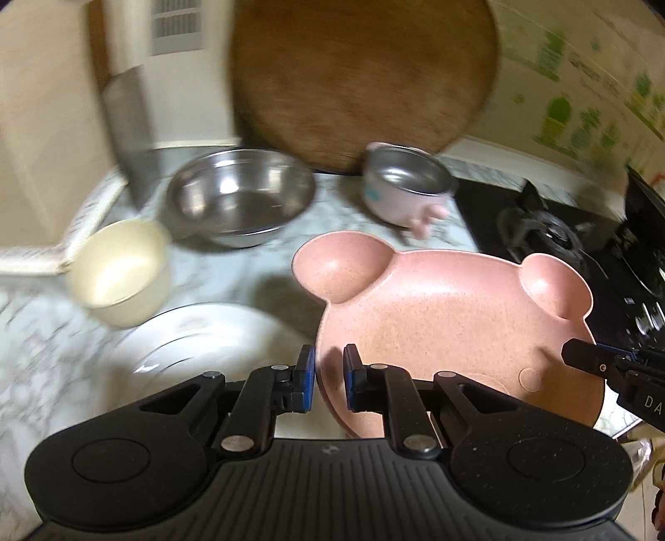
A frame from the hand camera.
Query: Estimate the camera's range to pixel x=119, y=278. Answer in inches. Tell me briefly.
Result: Measured from the camera, pixel x=119, y=278 is 11.6 inches away.
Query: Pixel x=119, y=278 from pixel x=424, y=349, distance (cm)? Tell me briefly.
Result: The distance from pixel x=119, y=278 to pixel x=424, y=349 is 31.9 centimetres.
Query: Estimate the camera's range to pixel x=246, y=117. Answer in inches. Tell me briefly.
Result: The distance between the lens and pixel x=246, y=117 is 14.9 inches.
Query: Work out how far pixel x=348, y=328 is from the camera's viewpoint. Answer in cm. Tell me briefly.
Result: From the viewpoint of this photo, pixel x=348, y=328 is 18.1 centimetres away.
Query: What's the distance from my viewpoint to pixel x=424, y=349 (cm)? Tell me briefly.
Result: In camera coordinates, pixel x=424, y=349 has a depth of 19.3 centimetres.
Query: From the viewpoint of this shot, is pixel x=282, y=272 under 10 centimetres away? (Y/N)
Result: N
